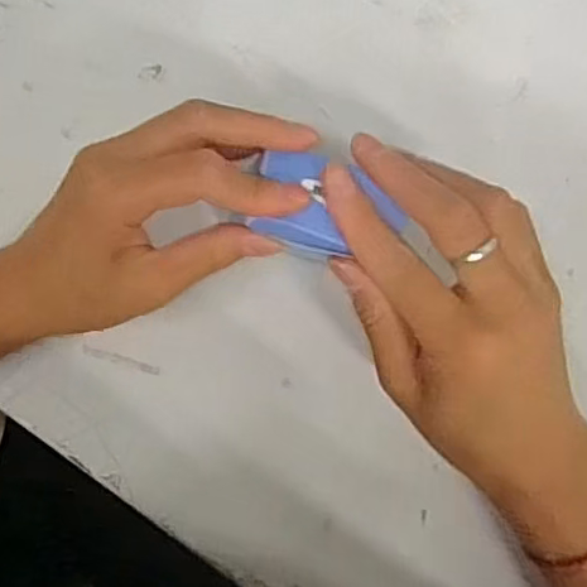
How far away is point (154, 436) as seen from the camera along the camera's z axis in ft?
1.203

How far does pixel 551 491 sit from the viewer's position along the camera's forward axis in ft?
1.028

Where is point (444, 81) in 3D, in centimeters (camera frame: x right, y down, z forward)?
(7.9, -11.3, 40.4)

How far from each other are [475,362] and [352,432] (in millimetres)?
119

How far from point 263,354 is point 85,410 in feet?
0.306

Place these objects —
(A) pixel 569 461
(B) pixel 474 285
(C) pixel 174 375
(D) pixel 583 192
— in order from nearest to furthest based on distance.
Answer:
(B) pixel 474 285
(A) pixel 569 461
(C) pixel 174 375
(D) pixel 583 192

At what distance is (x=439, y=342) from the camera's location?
0.931 feet

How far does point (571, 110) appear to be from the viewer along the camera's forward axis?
16.51 inches

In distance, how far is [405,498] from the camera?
39.2 cm

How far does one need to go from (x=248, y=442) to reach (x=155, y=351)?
0.210 ft

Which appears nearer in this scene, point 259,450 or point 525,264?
point 525,264

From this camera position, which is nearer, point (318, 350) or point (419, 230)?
point (419, 230)

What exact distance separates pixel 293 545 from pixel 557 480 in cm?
13.0

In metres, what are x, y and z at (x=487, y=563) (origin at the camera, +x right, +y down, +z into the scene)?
(0.091, 0.130, 0.395)

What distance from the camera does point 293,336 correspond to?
0.382 metres

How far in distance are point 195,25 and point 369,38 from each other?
0.305 feet

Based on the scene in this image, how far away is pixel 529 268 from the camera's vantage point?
0.979ft

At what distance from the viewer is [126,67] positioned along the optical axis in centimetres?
36.8

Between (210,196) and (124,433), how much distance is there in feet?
0.501

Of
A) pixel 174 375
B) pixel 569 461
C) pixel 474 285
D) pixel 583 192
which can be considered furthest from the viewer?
pixel 583 192

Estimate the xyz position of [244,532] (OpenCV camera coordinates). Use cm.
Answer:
(-2.6, 11.5, 37.1)

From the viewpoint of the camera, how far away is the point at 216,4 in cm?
38.0

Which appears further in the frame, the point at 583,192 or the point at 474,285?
the point at 583,192
